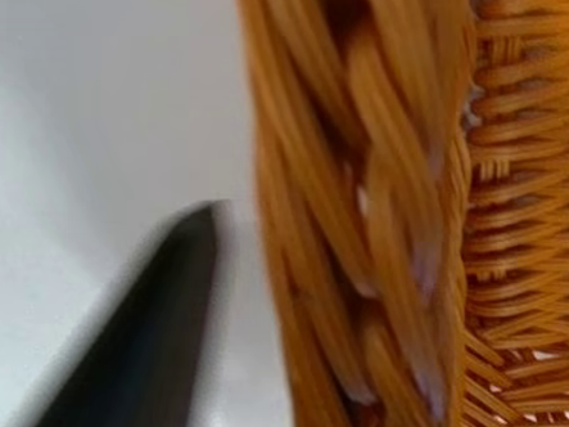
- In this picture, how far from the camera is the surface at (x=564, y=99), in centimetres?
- 15.7 centimeters
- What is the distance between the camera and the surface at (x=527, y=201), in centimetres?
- 16.7 centimeters
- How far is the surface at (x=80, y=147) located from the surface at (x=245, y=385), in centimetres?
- 6.6 centimeters
